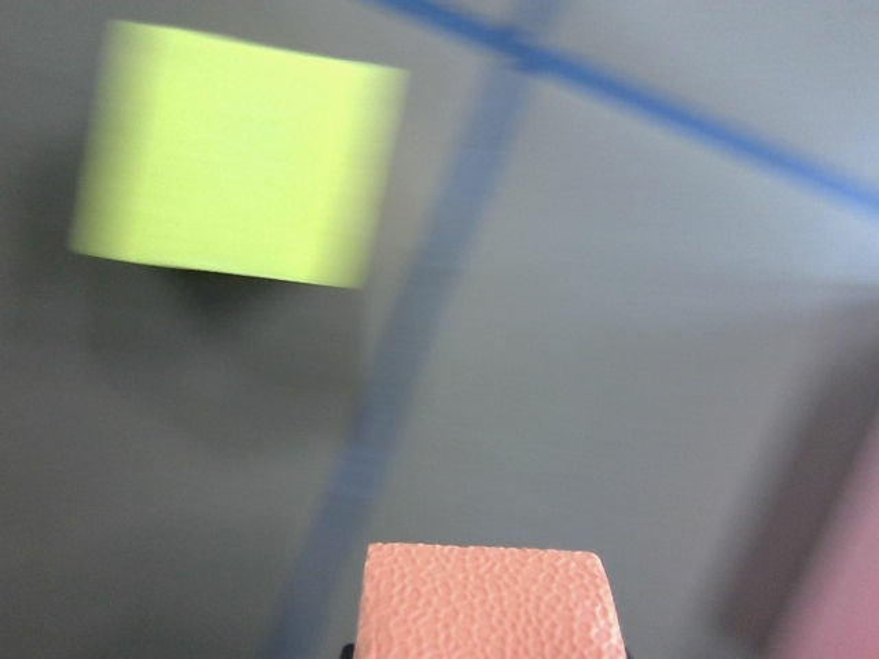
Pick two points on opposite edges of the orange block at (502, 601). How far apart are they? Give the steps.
Real size: about 5.2 cm
Edges: (361, 601), (613, 601)
Size in pixels = 613 - 361 = 252 px
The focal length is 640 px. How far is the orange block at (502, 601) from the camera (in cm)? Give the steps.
Depth = focal length * real size / size in pixels = 640 * 5.2 / 252 = 13.2 cm
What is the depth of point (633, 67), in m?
0.25
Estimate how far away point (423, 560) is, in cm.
13.9
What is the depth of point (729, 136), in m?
0.27
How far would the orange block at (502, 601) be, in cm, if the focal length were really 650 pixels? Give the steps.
Depth = focal length * real size / size in pixels = 650 * 5.2 / 252 = 13.4 cm
